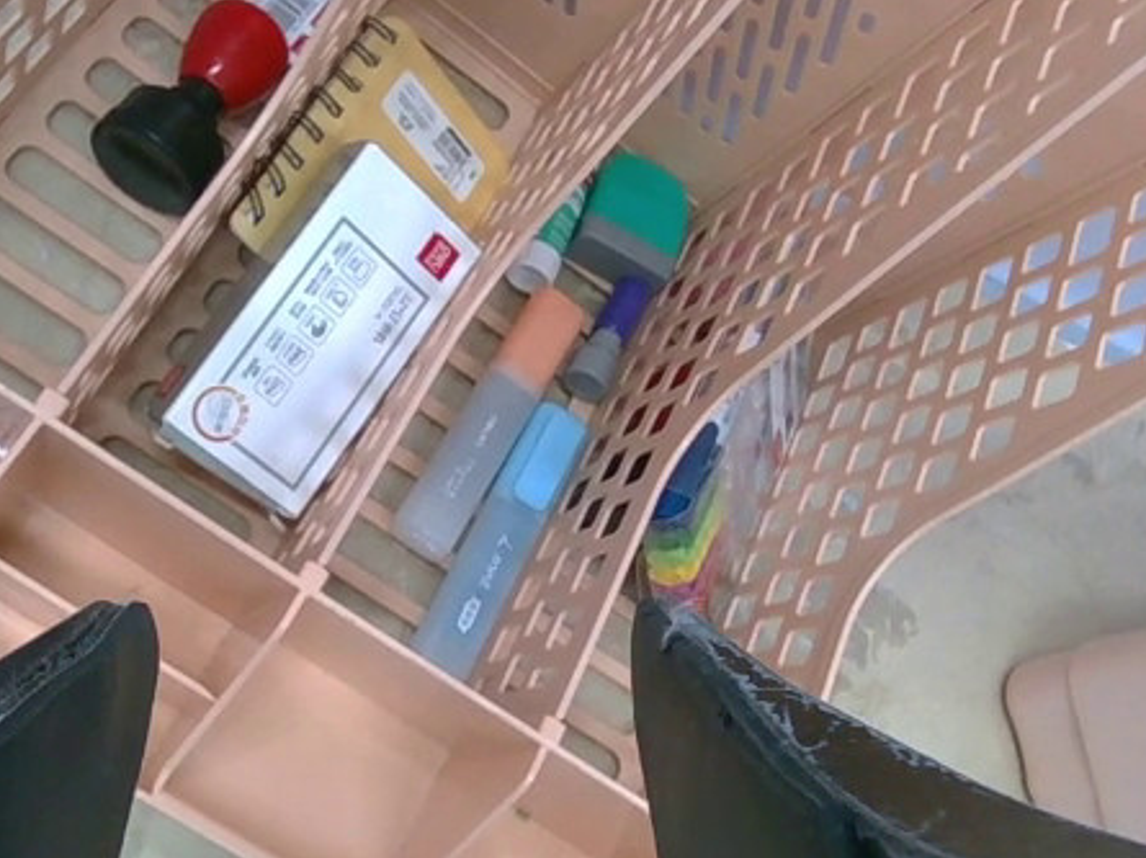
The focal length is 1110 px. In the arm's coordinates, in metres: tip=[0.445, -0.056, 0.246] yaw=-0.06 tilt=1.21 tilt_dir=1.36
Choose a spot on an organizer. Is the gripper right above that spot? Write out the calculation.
Organizer: pixel (1054, 68)
Spot straight below the gripper: (134, 749)
Offset right in the picture: about 0.181 m
Offset up in the picture: about 0.158 m
Picture right, in the arm's axes = (cos(yaw), sin(yaw)) = (cos(-0.06), sin(-0.06)) = (0.998, -0.060)
Picture up, in the arm's axes = (-sin(yaw), cos(yaw)) = (0.060, 0.998)
Move = offset right * picture right + offset up * picture up = 0.181 * (0.998, -0.060) + 0.158 * (0.060, 0.998) = (0.190, 0.147) m
New position = tip + move = (0.445, -0.056) + (0.190, 0.147) = (0.635, 0.091) m
Distance to move = sqrt(0.190^2 + 0.147^2) = 0.240 m
Lined up (within 0.02 m)? 0.240 >= 0.02, so no
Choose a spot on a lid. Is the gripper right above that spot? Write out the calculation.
Lid: pixel (547, 325)
Spot straight below the gripper: (134, 749)
Offset right in the picture: about 0.134 m
Offset up in the picture: about 0.158 m
Picture right, in the arm's axes = (cos(yaw), sin(yaw)) = (cos(-0.06), sin(-0.06)) = (0.998, -0.060)
Picture up, in the arm's axes = (-sin(yaw), cos(yaw)) = (0.060, 0.998)
Move = offset right * picture right + offset up * picture up = 0.134 * (0.998, -0.060) + 0.158 * (0.060, 0.998) = (0.143, 0.150) m
New position = tip + move = (0.445, -0.056) + (0.143, 0.150) = (0.588, 0.094) m
Distance to move = sqrt(0.143^2 + 0.150^2) = 0.207 m
Lined up (within 0.02 m)? 0.207 >= 0.02, so no
